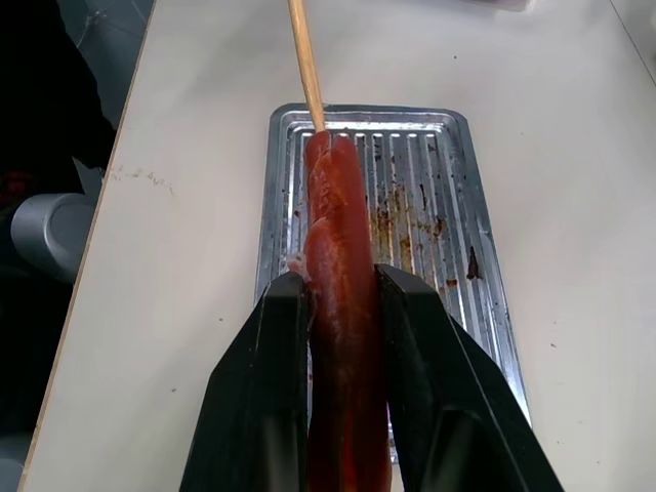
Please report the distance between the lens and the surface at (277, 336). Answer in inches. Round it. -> about 3 in
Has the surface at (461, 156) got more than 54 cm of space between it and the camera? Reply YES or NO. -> NO
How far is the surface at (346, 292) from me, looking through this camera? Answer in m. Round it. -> about 0.09 m
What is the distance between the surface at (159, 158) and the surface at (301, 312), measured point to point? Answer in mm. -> about 248 mm
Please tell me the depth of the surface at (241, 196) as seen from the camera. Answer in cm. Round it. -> about 27 cm
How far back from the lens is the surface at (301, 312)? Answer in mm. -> about 75 mm
